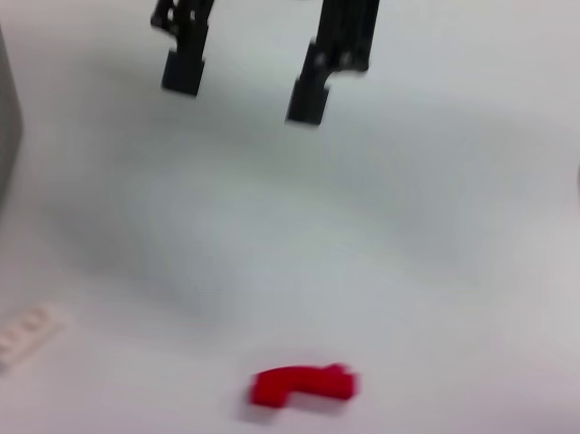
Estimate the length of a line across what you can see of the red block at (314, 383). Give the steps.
True span ≈ 4.9 cm
Opposite edges: (249, 392), (356, 378)
Span in pixels = √((356 - 249)² + (392 - 378)²) = 108 px
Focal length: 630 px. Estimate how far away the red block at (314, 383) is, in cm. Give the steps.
Depth = focal length × true span / span in pixels = 630 × 4.9 / 108 = 28.6 cm
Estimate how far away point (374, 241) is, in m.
0.344
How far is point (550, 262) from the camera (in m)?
0.347
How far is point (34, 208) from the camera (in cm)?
33.7
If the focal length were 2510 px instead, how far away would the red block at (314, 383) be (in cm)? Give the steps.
Depth = focal length × true span / span in pixels = 2510 × 4.9 / 108 = 113.9 cm
